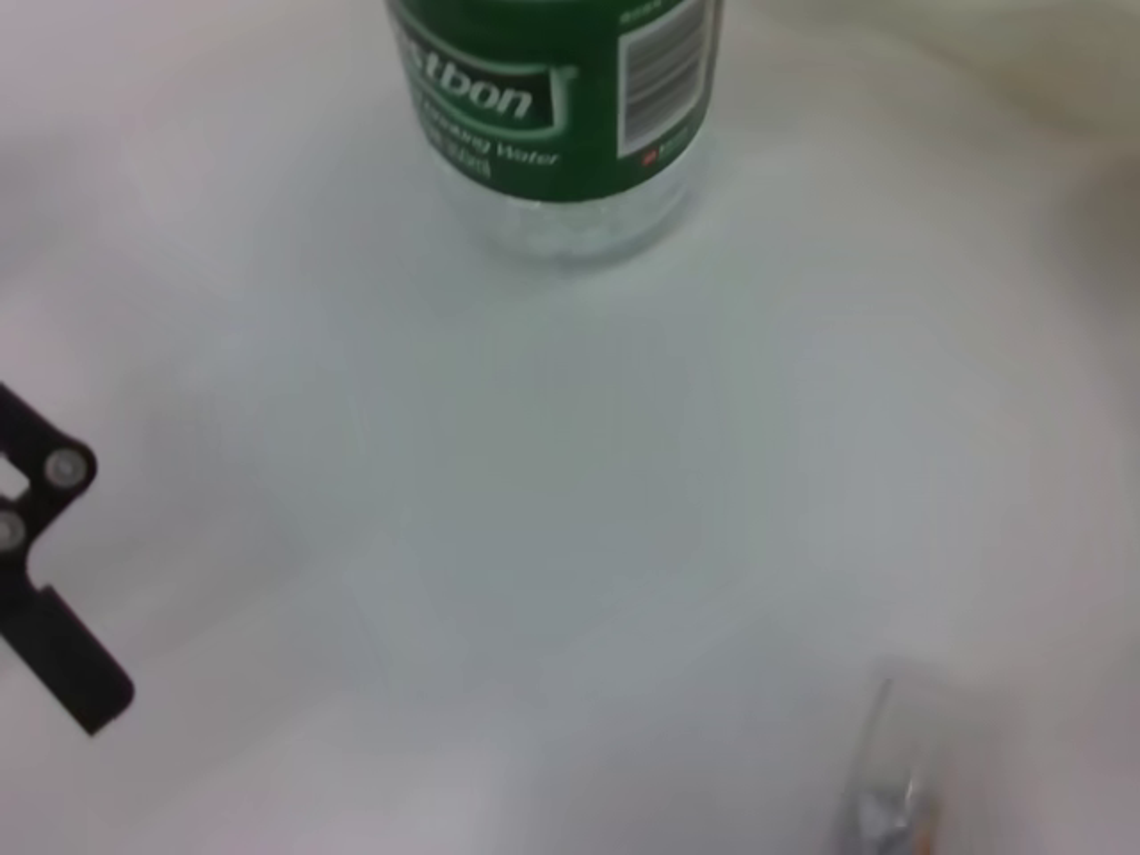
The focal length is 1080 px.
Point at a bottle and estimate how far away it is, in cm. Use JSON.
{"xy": [560, 107], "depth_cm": 17.9}
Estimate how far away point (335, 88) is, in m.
0.25
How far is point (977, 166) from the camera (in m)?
0.24
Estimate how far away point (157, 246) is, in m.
0.24
